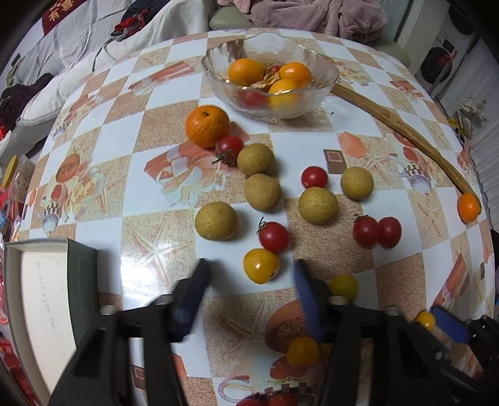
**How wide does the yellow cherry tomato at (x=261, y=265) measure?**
2.1 centimeters

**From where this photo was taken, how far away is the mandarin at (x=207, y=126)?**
13.1 centimeters

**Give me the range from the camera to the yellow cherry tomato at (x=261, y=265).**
10.8 centimeters

